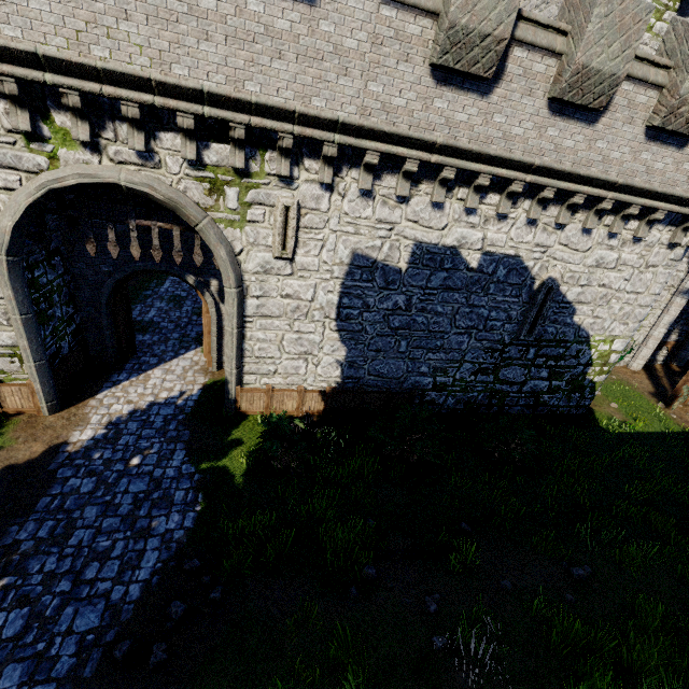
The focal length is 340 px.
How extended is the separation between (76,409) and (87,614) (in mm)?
5993

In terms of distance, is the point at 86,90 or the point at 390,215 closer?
the point at 86,90

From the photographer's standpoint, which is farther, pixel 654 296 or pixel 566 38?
pixel 654 296

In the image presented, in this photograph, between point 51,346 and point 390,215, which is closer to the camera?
point 390,215

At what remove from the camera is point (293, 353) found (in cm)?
1055

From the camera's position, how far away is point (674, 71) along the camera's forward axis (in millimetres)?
8094

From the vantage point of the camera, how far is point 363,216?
896cm

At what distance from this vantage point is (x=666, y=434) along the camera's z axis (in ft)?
46.9

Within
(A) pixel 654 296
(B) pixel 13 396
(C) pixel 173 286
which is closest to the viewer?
(B) pixel 13 396

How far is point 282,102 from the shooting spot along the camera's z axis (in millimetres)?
6992

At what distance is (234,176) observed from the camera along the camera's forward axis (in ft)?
26.0

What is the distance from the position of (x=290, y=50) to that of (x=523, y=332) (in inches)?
403

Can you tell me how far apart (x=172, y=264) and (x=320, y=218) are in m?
5.37

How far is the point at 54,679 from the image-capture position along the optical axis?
5.32 m

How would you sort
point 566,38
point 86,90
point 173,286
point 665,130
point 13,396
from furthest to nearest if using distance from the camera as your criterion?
point 173,286
point 13,396
point 665,130
point 566,38
point 86,90

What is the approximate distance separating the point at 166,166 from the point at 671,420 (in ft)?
70.7

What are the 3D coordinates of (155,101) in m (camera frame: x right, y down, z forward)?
(-3.67, -4.71, 6.69)

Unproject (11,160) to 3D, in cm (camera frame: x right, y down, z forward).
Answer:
(-682, -376, 705)

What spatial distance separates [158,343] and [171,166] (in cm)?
828

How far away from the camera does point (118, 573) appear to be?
22.0 feet

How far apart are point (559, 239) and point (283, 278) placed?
830cm

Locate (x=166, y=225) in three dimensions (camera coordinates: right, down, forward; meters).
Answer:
(-4.51, -3.01, 8.71)

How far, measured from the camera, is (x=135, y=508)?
787 cm
